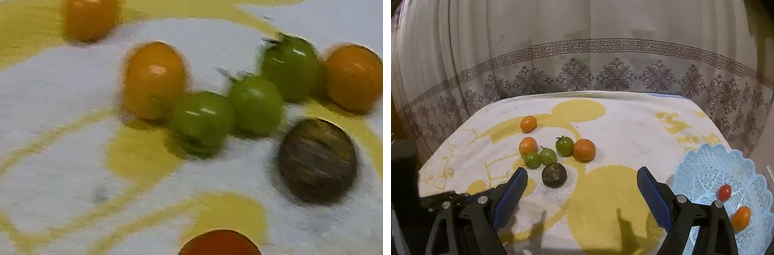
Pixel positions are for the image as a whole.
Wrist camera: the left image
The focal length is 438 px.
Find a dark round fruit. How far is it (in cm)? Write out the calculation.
Pixel: (317, 159)
Endpoints: (279, 143), (354, 182)
Span in pixels = √((354 − 279)² + (182 − 143)²) = 85 px
Physical span ≈ 3.7 cm
Depth = focal length × physical span / span in pixels = 438 × 3.7 / 85 = 19.1 cm
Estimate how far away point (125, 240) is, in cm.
16.6
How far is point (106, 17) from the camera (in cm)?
25.1
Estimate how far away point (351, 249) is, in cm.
17.5
